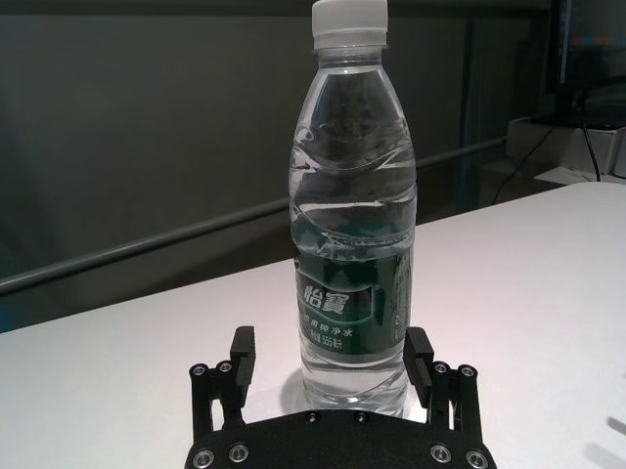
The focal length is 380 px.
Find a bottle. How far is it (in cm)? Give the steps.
Location: (353, 191)
Edges: (290, 207), (415, 207)
Size in the image = 415 - 290 = 125 px
True size: about 5.9 cm
Distance from the camera = focal length * true size / size in the image = 380 * 5.9 / 125 = 17.9 cm
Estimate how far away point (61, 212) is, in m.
0.712
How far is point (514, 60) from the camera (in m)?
1.166
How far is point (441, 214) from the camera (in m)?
1.279
